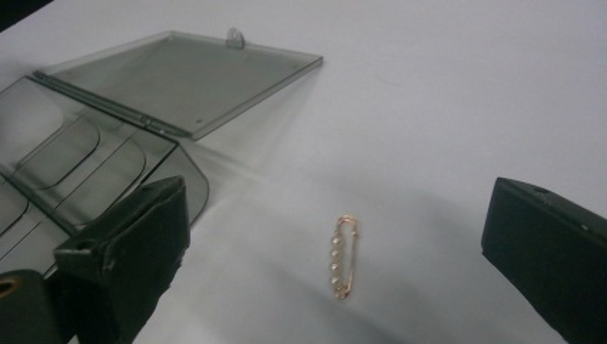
Actual length of the pin, please. -> The estimated length of the pin is 3.8 cm.
Let's figure out how wide the pin is. -> The physical width of the pin comes out to 1.2 cm.
